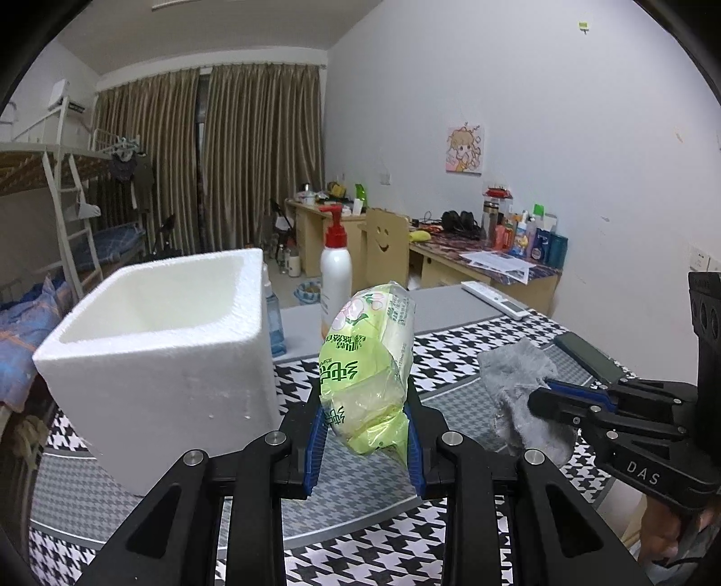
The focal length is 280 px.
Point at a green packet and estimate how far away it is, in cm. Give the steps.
Location: (366, 353)
Opposite edges: (319, 368), (409, 373)
Span in the image = √((409 - 319)² + (373 - 368)²) = 90 px
Real span ≈ 3.6 cm
Distance from the camera = focal length × real span / span in the image = 280 × 3.6 / 90 = 11.2 cm
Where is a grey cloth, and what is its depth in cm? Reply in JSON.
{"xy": [512, 371], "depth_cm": 17.1}
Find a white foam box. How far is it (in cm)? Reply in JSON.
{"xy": [158, 367], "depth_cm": 11.1}
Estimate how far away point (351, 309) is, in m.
0.131
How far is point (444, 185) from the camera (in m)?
1.595
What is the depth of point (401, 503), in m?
0.194
